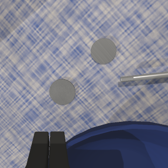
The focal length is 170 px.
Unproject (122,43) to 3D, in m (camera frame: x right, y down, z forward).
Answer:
(0.033, -0.036, 0.152)

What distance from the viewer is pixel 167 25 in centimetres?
14.9

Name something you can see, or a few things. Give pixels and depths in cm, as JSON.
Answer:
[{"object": "coin", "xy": [62, 91], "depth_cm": 15.9}, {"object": "screwdriver", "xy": [166, 74], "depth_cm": 14.6}]

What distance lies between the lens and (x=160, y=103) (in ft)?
0.53

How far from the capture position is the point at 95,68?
0.16 meters

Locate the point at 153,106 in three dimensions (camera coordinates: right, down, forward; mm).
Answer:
(63, 21, 163)

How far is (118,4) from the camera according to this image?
146 mm

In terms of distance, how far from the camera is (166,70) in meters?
0.16

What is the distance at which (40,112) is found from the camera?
16.6 cm

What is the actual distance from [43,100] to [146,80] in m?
0.10

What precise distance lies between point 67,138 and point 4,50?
0.357 ft

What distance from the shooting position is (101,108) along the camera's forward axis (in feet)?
0.54

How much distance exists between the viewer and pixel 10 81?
16.0 centimetres
